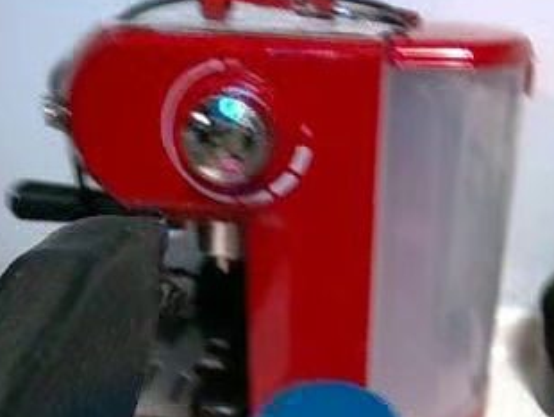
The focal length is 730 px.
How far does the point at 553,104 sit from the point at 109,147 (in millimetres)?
305

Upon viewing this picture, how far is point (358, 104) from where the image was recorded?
31.6 centimetres

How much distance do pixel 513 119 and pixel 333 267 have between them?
11.4 centimetres

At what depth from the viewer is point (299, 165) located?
33.0 cm

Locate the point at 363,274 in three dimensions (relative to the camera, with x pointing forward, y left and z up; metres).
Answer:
(0.340, -0.041, -0.031)

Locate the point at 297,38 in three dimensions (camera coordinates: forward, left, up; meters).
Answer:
(0.326, -0.010, 0.077)

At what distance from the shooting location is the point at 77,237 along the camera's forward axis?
8.1 centimetres

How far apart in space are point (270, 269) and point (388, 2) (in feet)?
0.776

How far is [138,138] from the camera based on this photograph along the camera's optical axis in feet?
1.154

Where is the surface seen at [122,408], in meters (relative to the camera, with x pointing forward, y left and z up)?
(0.087, 0.017, -0.023)

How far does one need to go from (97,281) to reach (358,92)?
0.826 feet

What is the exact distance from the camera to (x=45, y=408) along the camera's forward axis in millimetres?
68

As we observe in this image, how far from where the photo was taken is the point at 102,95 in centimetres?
35.3

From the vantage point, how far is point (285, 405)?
156mm

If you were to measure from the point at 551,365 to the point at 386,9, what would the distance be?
0.856 ft

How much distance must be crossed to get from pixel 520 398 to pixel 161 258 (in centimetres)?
47.4

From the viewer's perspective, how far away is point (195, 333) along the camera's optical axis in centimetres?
48.2

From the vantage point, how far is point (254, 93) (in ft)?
1.069
